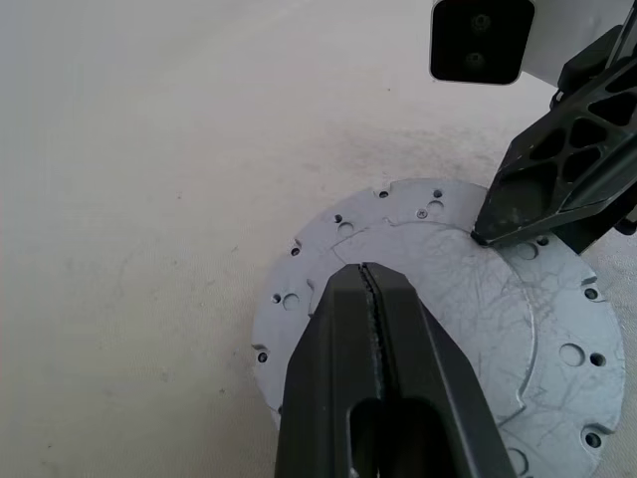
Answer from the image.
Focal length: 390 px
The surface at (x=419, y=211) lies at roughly 12 cm from the camera.
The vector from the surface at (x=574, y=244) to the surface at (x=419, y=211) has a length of 5 cm.
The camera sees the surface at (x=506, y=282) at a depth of 10 cm.
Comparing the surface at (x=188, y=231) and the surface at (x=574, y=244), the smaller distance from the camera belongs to the surface at (x=574, y=244).
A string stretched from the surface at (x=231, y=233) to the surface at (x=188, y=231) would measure 2 cm.
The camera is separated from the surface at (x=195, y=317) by 15 cm.
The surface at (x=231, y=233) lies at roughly 18 cm from the camera.
